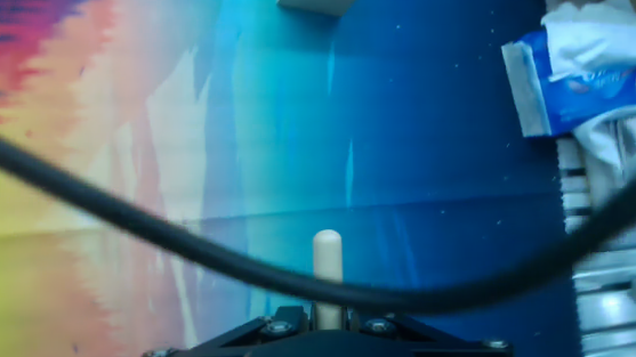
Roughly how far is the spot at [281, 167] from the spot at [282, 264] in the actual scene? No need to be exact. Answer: About 0.08 m apart.
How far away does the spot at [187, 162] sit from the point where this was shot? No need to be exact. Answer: I'd say 0.42 m.
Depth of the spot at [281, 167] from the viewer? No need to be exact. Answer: About 0.44 m from the camera.
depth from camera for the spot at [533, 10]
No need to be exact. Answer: 0.51 m or so.
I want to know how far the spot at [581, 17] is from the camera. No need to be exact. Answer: It's about 0.48 m away.
